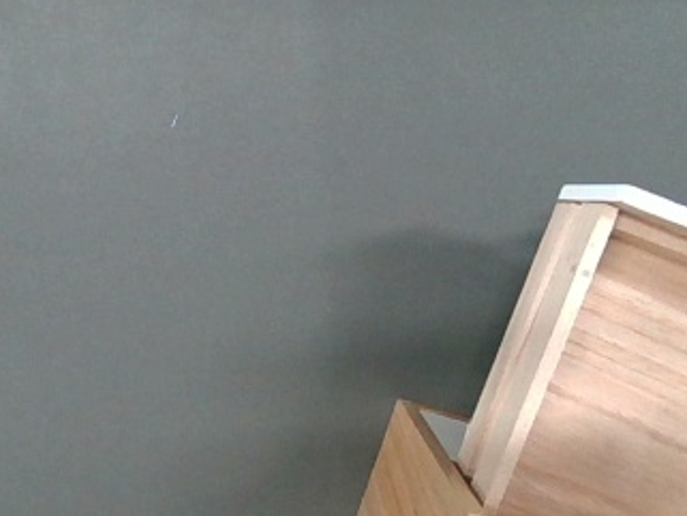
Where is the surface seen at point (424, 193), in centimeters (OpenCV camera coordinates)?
(5.5, -4.4, 59.7)

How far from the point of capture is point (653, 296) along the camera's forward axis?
0.50 meters

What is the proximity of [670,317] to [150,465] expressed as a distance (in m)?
0.37

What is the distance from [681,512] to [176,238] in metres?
0.37

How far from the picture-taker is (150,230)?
578 millimetres

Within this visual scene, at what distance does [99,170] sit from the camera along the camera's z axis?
56.8 centimetres

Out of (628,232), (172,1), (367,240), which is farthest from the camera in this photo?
(367,240)

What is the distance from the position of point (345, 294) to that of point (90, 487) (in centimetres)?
24.0

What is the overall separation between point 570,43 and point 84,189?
1.140 feet

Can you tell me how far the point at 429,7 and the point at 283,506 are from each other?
1.220ft

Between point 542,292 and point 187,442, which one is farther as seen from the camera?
point 187,442

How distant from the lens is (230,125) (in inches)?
22.62

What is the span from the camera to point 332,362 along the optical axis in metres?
0.61

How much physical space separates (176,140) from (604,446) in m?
0.34

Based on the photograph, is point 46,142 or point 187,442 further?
point 187,442

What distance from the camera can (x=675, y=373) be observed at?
1.658 feet

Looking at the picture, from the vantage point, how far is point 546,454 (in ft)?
1.64

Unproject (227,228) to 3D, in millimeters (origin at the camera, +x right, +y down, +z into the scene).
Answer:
(-82, -21, 584)

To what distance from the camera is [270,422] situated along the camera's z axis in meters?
0.61

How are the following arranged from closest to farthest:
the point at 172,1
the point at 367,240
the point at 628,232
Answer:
the point at 628,232 < the point at 172,1 < the point at 367,240

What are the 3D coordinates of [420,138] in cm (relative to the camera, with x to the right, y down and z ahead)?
(5.1, -8.2, 59.1)

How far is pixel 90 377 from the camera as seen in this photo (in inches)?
23.11
